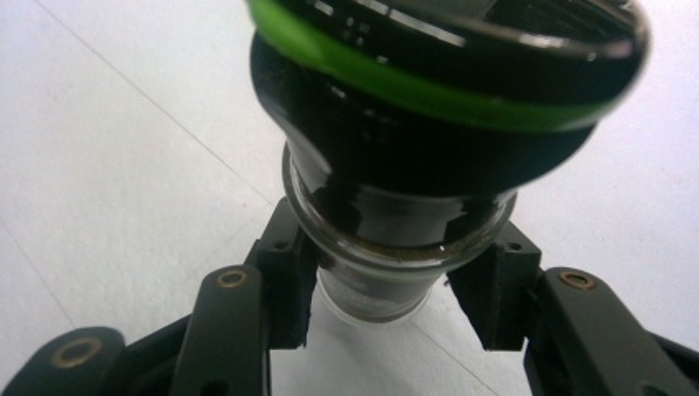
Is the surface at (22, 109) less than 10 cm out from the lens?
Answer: Nope.
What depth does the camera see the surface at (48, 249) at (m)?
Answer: ~0.163 m.
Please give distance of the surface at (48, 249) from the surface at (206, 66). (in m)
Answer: ~0.128 m.
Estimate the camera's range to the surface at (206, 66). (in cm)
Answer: ~21.8 cm.
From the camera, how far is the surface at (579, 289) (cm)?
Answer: ~6.4 cm.
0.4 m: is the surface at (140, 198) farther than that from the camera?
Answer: Nope.
